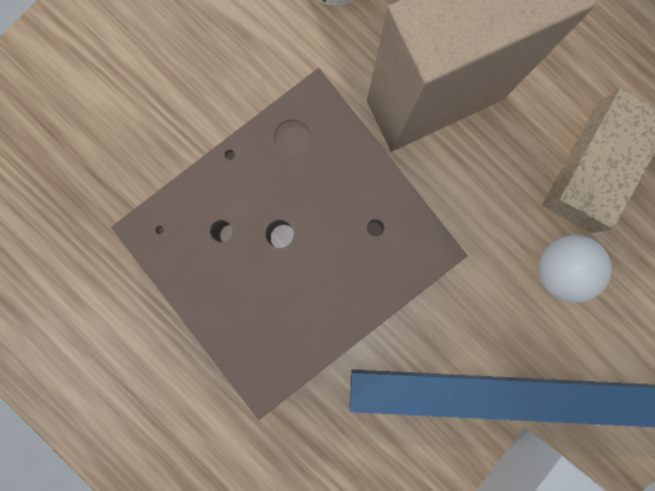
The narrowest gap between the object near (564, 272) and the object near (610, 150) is 0.9 cm.
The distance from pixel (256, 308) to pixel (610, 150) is 23.7 cm.
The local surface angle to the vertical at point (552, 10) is 90°.
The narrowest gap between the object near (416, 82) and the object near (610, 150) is 5.6 cm.
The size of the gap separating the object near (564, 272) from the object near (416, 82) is 9.7 cm.
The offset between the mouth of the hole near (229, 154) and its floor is 0.8 cm.
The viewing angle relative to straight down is 3°.
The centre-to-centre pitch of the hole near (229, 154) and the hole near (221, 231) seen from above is 4.7 cm.
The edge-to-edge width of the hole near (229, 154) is 0.6 cm.
